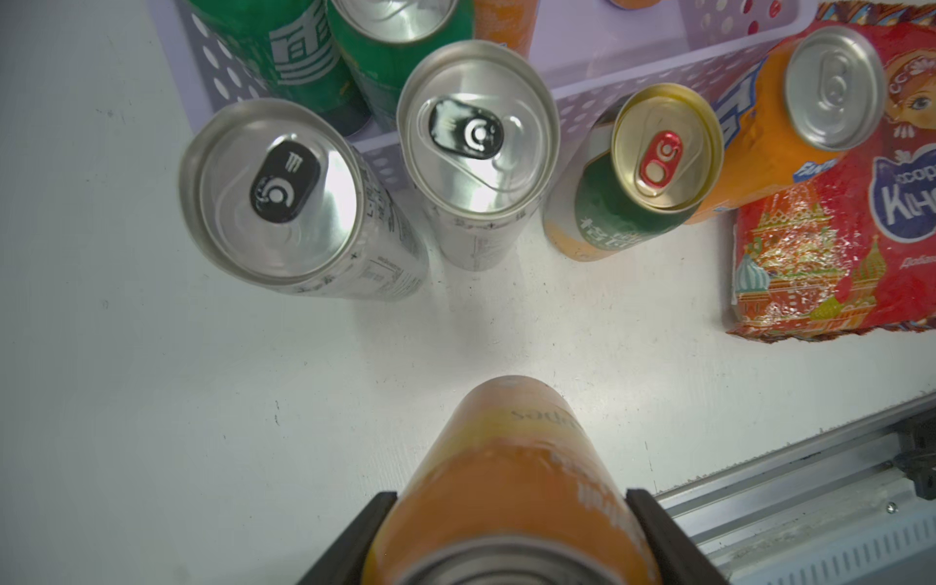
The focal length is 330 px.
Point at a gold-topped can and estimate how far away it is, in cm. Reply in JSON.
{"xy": [651, 157], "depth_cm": 15.2}
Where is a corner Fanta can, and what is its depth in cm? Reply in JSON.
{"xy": [801, 108], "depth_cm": 15.9}
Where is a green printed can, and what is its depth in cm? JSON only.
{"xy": [278, 35], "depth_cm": 14.4}
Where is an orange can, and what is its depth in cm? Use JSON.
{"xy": [495, 531], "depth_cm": 5.6}
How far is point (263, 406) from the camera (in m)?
0.24
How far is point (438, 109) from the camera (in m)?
0.11
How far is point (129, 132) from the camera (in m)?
0.23
